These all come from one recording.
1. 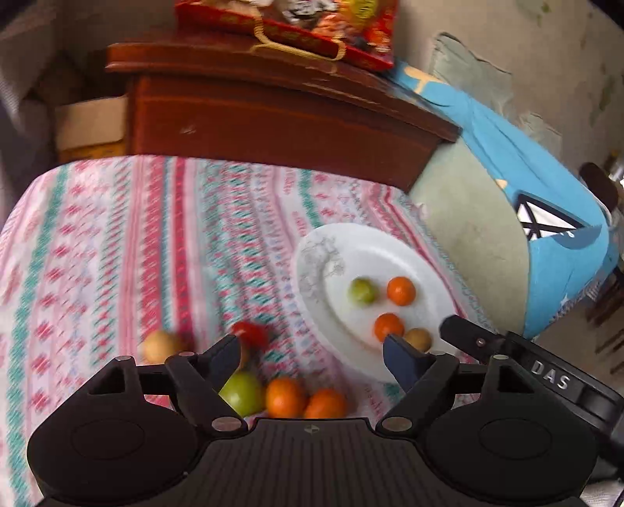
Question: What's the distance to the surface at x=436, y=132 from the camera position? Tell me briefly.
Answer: Somewhere near 38.1 centimeters.

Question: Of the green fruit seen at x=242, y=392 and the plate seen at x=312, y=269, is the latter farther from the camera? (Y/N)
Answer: Y.

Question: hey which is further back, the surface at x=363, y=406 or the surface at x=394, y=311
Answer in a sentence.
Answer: The surface at x=394, y=311 is the more distant one.

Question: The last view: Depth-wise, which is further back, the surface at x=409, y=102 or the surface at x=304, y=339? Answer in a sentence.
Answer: It's the surface at x=409, y=102.

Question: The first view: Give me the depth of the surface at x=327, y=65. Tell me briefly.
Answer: 31.1 centimeters from the camera.

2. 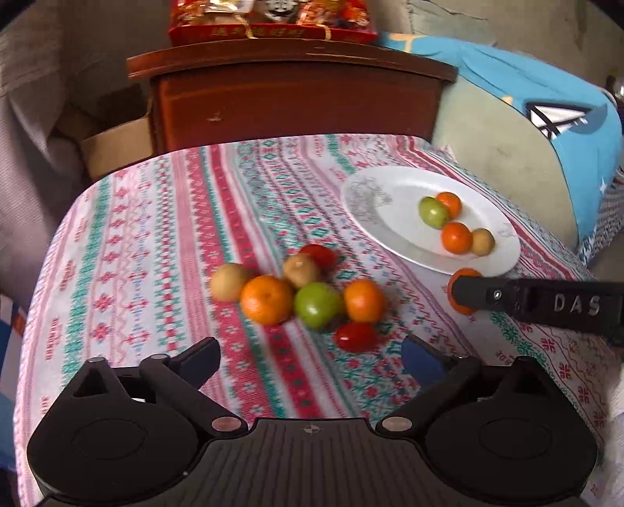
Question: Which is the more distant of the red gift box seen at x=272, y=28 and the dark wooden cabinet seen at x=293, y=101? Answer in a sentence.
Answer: It's the red gift box.

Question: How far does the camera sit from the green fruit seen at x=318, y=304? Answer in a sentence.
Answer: The green fruit seen at x=318, y=304 sits about 17.6 centimeters away.

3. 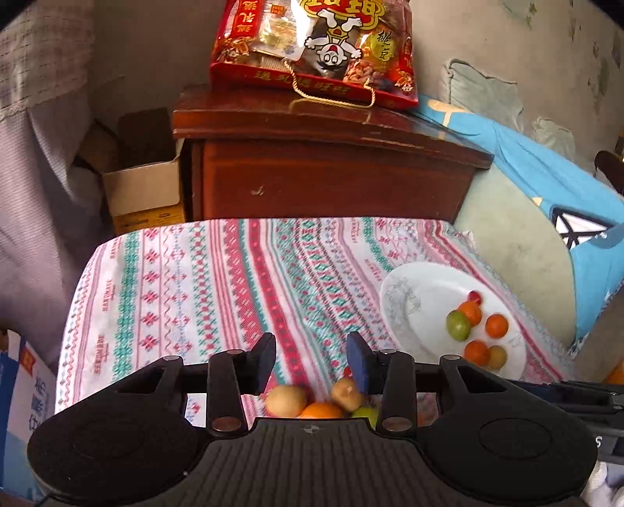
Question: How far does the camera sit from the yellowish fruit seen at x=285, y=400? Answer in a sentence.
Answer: It's about 19.5 centimeters away.

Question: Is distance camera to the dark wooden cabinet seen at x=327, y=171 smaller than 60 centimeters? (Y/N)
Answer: Y.

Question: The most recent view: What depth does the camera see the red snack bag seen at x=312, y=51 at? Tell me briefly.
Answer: Roughly 38.8 centimeters from the viewpoint.

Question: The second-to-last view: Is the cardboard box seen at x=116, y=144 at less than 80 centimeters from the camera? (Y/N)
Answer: Y.

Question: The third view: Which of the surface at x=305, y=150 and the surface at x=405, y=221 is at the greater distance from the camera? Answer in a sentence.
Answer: The surface at x=405, y=221 is more distant.

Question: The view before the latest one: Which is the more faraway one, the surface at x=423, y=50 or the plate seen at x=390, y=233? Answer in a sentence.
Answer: The surface at x=423, y=50 lies farther out.

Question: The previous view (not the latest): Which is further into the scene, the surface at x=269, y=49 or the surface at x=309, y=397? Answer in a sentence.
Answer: The more distant is the surface at x=269, y=49.

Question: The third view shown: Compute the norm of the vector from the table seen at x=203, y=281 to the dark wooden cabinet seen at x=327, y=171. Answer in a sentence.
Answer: My estimate is 19.3 centimeters.

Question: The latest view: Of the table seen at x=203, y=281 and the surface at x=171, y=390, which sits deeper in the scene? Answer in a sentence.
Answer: I'd go with the table seen at x=203, y=281.

